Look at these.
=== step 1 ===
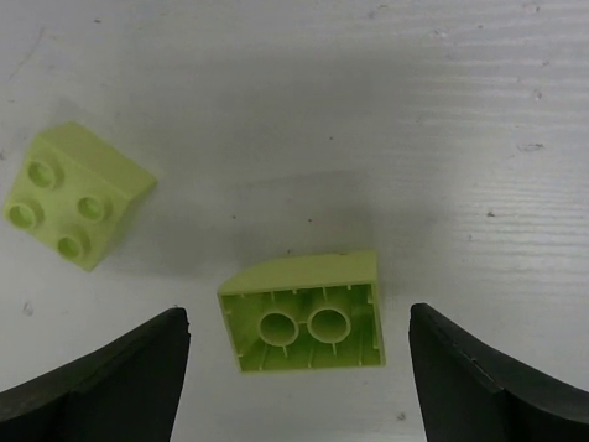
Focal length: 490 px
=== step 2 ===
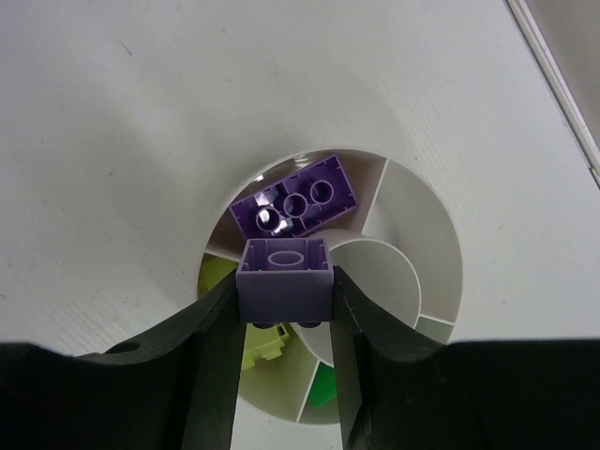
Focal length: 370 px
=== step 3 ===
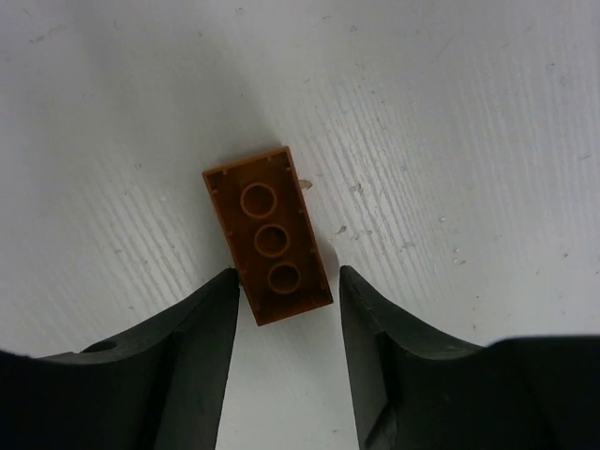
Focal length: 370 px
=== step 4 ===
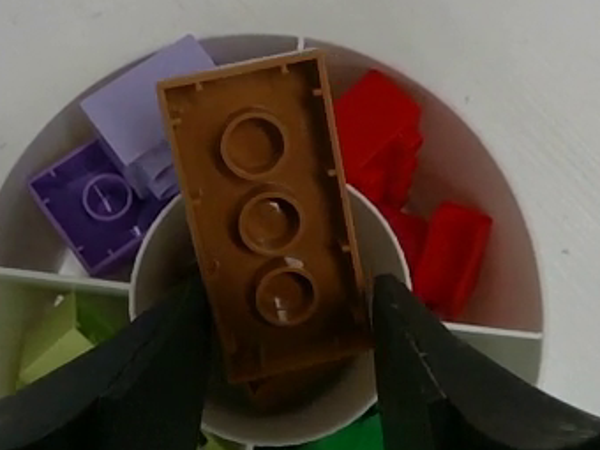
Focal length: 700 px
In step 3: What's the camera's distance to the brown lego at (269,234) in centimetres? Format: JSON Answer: {"result_cm": 13.9}
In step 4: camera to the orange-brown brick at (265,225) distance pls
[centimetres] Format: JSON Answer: {"result_cm": 13.9}
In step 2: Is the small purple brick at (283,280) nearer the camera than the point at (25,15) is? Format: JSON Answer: {"result": true}
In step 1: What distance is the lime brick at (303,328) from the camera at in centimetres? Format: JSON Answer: {"result_cm": 15.1}
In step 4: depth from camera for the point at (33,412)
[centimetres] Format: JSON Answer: {"result_cm": 8.1}
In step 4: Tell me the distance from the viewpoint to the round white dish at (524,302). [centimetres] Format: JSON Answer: {"result_cm": 18.7}
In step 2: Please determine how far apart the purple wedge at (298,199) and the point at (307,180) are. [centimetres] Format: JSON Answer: {"result_cm": 1.1}
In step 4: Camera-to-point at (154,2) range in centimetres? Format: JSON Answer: {"result_cm": 28.6}
